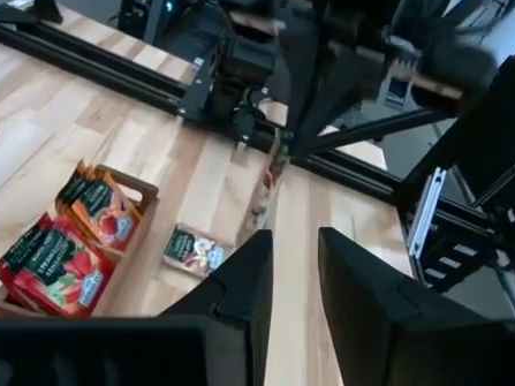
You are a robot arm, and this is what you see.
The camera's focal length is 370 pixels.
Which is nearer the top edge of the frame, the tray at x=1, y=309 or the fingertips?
The fingertips.
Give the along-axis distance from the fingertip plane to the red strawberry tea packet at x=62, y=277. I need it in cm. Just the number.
15.8
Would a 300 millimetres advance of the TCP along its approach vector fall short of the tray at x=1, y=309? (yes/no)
No.
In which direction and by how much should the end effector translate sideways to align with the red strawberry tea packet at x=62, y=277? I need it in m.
0.172 to the left
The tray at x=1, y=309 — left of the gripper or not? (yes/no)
Yes.
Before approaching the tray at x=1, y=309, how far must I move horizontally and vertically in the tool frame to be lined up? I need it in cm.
20.5 to the left, 12.8 down
